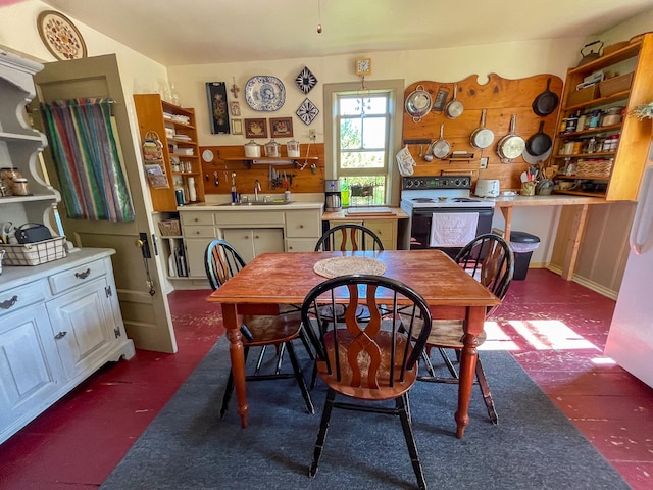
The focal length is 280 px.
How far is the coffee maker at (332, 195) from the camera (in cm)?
336.1
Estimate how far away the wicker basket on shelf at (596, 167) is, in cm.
271.8
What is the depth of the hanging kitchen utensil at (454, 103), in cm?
311.1
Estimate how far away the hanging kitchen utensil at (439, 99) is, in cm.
312.7
